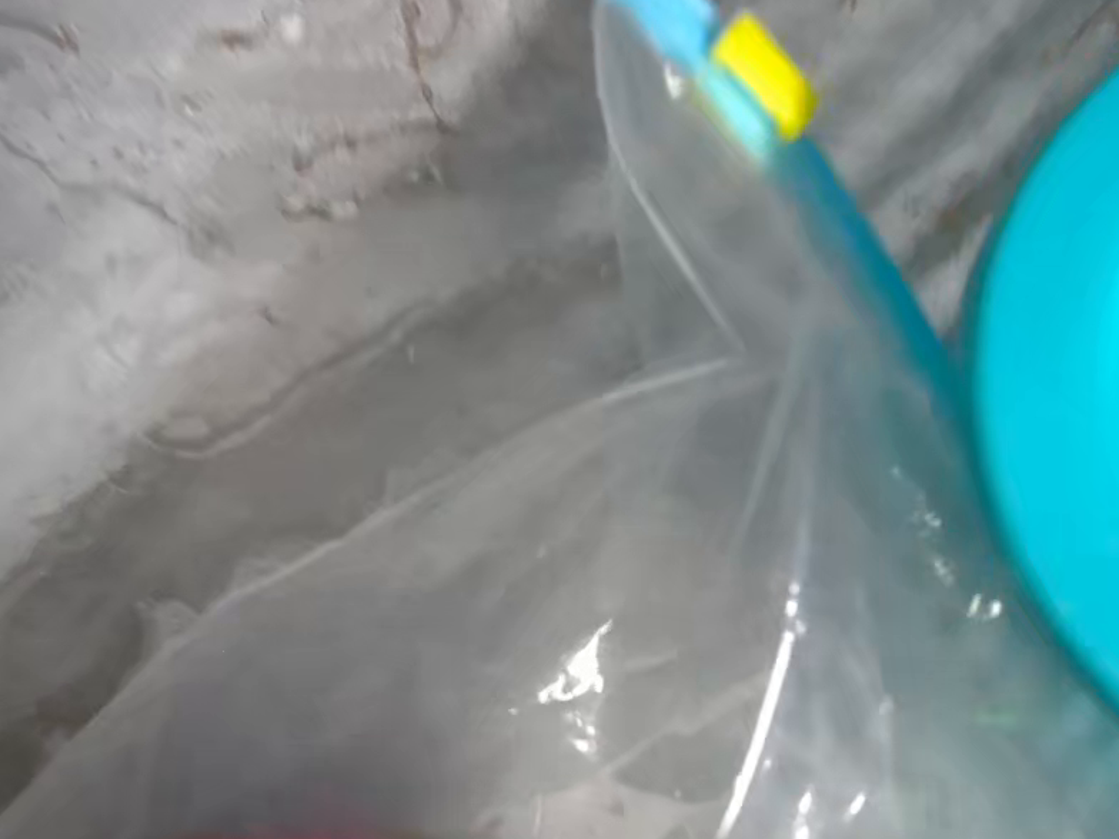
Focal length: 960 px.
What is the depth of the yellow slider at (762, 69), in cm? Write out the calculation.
Actual size ≈ 1.4 cm
Edges: (724, 27), (810, 121)
Size in the image = √((810 - 724)² + (121 - 27)²) = 127 px
Distance = focal length × actual size / size in the image = 960 × 1.4 / 127 = 10.6 cm
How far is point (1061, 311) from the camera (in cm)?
8.2
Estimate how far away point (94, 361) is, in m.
0.20
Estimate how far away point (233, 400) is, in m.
0.20
